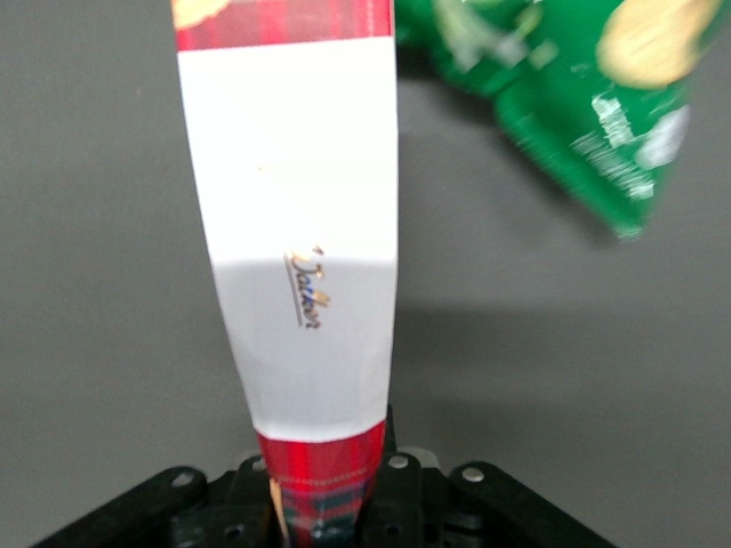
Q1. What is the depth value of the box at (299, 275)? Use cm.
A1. That's 6.9 centimetres.

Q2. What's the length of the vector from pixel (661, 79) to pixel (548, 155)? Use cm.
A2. Looks like 4.7 centimetres.

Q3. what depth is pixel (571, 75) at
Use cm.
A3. 16.1 centimetres from the camera.

